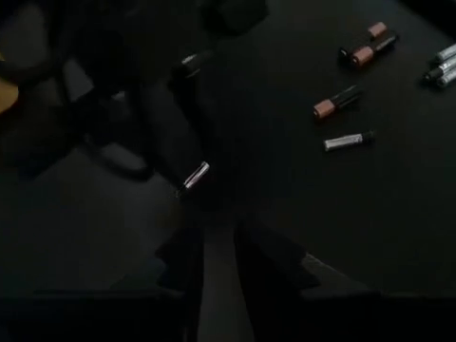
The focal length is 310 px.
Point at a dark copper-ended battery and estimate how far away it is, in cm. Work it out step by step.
Pixel: (349, 96)
Edge pixels: (314, 114), (361, 90)
Size in the image = sqrt((361 - 314)**2 + (114 - 90)**2) = 53 px
Physical size ~ 5.0 cm
Depth = focal length * physical size / size in the image = 310 * 5.0 / 53 = 29.2 cm
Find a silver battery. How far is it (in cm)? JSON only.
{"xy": [454, 48], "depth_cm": 28.3}
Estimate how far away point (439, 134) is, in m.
0.267
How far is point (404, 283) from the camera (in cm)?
23.2
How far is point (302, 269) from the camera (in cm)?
6.6
